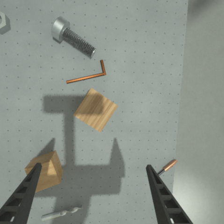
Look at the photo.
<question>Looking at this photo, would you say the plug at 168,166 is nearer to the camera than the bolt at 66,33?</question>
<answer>no</answer>
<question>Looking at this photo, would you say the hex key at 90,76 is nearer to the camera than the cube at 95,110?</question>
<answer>no</answer>
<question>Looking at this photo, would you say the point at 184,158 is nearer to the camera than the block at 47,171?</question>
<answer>no</answer>
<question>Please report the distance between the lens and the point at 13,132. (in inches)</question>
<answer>8 inches</answer>
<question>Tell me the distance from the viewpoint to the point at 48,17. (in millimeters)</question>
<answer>204 millimeters</answer>
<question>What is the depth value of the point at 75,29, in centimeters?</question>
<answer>22 centimeters</answer>
